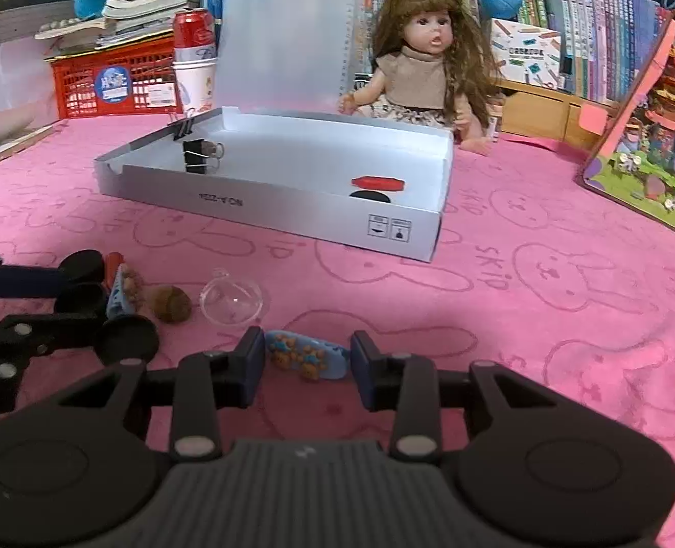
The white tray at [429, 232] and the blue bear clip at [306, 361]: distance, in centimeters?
Straight line: 11.9 centimeters.
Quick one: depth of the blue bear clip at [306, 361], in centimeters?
It's about 14.9 centimeters away.
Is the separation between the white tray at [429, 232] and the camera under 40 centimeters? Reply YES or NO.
YES
